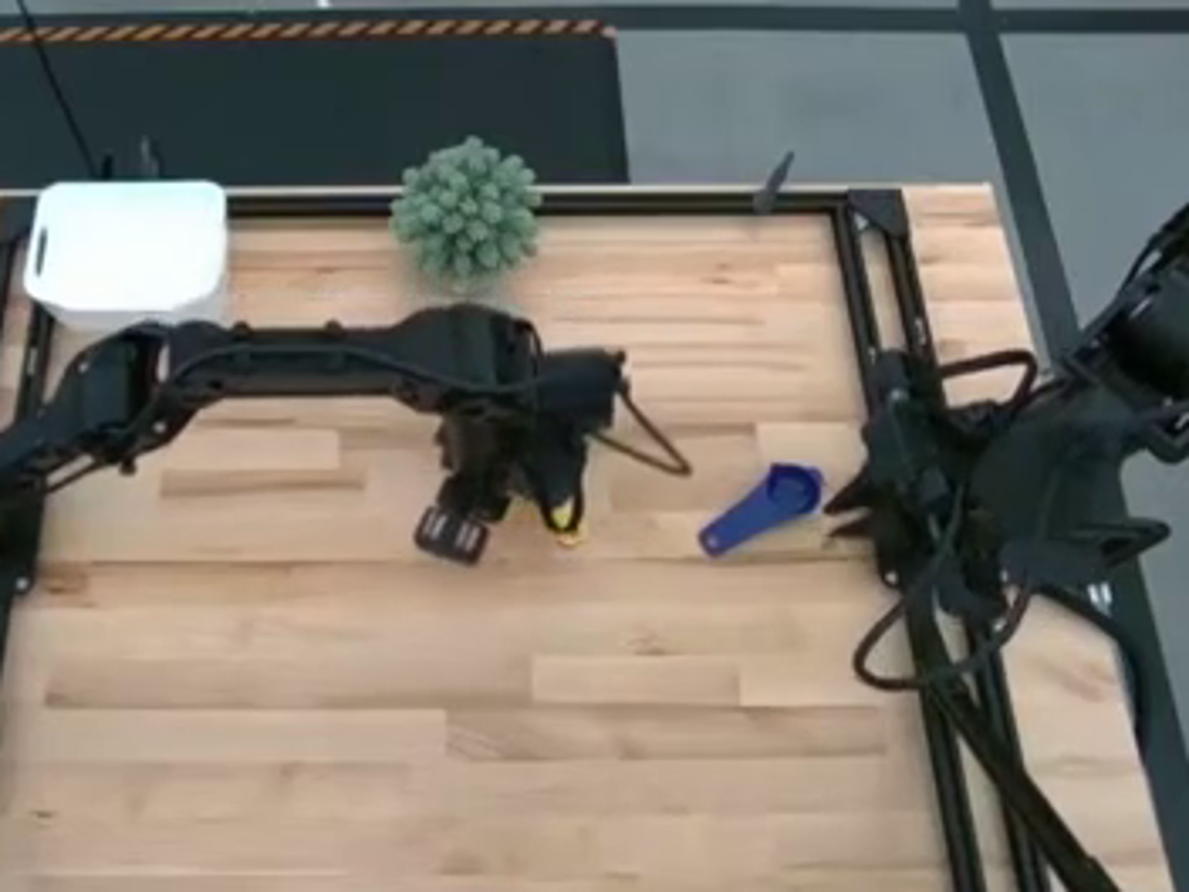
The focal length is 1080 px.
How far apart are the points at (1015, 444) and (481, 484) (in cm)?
42.2
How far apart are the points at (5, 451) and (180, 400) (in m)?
0.21
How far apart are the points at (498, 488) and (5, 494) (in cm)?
40.4
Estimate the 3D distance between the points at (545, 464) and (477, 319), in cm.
16.4
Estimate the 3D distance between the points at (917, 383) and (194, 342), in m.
0.48
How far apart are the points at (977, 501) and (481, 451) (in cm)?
34.7
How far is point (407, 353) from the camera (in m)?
0.74
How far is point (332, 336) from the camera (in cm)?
74.0
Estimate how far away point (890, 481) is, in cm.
63.7
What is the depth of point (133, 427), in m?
0.73
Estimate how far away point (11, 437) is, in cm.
84.5
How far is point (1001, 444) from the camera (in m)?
0.57
